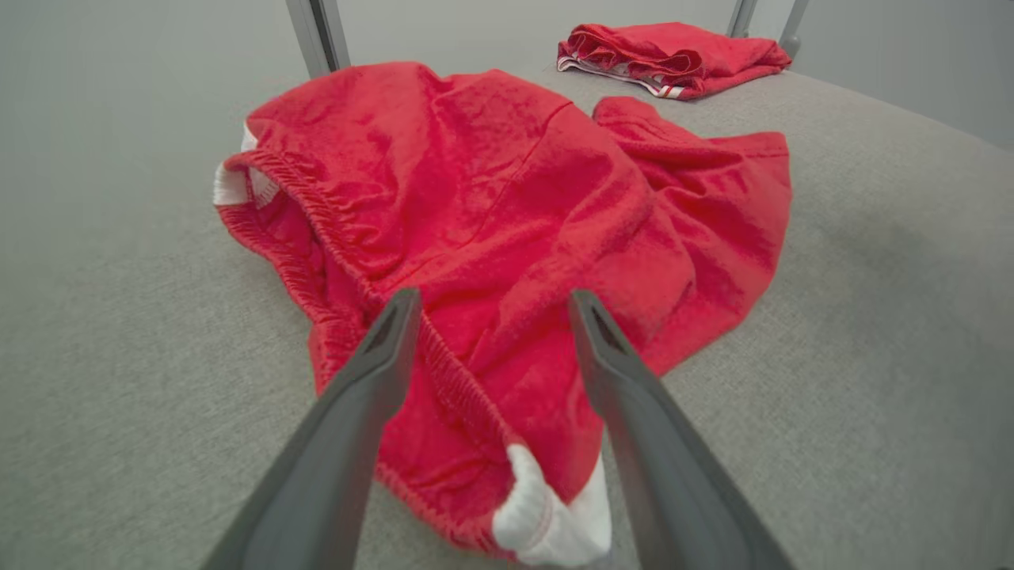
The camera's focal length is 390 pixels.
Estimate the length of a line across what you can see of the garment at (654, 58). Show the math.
Physical size ≈ 24.6 cm
Edge pixels: (557, 48), (780, 71)
Apparent size = √((780 − 557)² + (71 − 48)²) = 224 px
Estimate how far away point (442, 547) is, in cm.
12.2
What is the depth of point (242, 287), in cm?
19.2
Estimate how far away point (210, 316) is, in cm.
18.0
